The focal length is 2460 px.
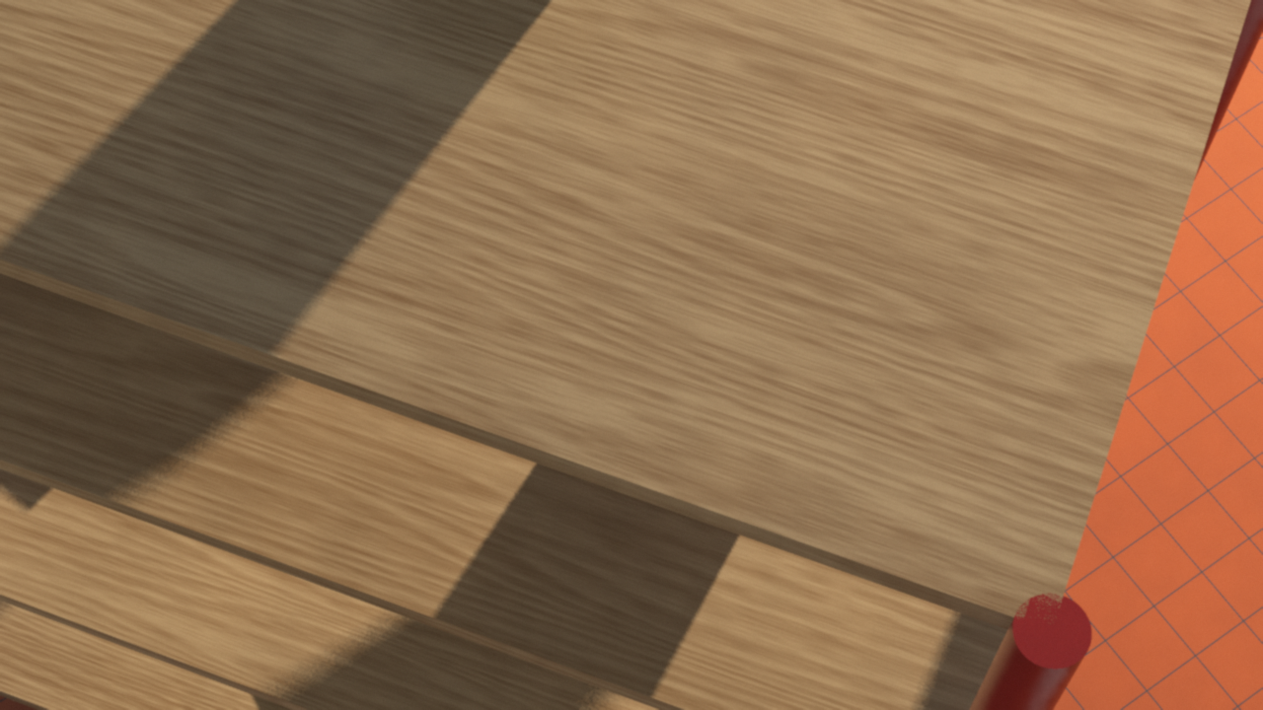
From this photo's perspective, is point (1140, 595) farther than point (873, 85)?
Yes

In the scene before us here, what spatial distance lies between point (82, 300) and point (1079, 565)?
70.0 cm

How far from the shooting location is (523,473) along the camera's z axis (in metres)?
0.883

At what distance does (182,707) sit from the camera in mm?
1226

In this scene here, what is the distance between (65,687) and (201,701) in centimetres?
6.9

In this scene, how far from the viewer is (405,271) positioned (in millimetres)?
709

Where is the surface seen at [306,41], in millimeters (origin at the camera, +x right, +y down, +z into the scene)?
(-98, -94, 742)

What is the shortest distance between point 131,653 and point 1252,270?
636 mm

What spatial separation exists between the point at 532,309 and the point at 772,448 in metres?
0.080

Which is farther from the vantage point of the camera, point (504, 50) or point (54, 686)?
point (54, 686)

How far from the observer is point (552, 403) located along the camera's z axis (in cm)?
69.2

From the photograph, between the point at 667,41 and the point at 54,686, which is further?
the point at 54,686

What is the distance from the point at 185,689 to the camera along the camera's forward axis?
1230mm

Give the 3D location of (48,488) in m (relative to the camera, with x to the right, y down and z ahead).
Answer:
(-0.255, 0.058, 1.076)

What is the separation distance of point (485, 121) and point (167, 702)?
58.4 centimetres

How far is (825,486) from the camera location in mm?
683

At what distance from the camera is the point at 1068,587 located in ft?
4.178

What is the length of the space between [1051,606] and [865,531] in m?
0.054

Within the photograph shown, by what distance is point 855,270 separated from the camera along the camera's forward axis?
0.712 m

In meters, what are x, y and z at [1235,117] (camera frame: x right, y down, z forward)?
(0.343, -0.135, 1.397)

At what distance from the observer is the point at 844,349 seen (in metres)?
0.701
